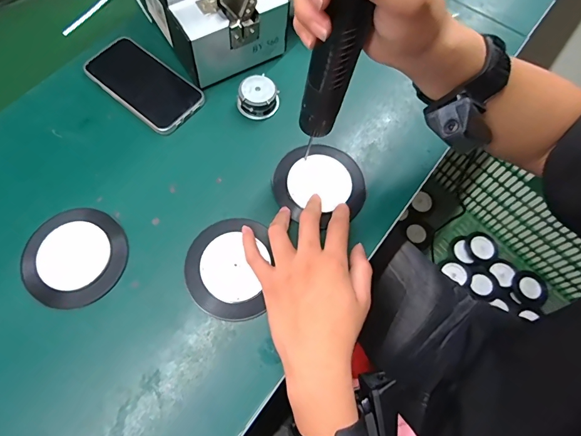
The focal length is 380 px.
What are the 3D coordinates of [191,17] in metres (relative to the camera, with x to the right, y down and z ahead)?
(-0.107, -0.217, 0.395)

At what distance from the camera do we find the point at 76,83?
0.442 metres

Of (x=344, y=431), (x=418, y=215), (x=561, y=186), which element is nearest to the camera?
(x=344, y=431)

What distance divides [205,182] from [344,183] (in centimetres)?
15.4

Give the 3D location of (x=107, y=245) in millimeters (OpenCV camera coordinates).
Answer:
(-187, 28, 377)

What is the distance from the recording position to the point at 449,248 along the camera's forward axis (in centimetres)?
118.3

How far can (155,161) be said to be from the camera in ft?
1.358

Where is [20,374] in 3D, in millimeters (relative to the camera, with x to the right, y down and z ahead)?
(-242, 141, 330)

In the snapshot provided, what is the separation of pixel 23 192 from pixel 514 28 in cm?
66.3

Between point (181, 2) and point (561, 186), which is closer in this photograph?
point (561, 186)

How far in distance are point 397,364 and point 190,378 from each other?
0.285 meters

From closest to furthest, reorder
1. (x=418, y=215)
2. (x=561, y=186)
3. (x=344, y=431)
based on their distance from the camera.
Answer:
(x=344, y=431) → (x=561, y=186) → (x=418, y=215)

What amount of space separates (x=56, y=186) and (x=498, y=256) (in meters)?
1.173

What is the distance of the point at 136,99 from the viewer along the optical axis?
43.4 centimetres

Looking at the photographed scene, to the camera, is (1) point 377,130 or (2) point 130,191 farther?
(1) point 377,130

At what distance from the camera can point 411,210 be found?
1227mm

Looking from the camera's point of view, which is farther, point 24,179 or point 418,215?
point 418,215

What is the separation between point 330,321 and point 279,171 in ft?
0.586

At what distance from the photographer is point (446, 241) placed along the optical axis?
119.5 cm

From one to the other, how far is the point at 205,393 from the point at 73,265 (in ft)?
0.583

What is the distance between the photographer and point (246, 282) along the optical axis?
0.369 m

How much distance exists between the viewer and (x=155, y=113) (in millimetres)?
430

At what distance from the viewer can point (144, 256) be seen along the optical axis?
1.237ft
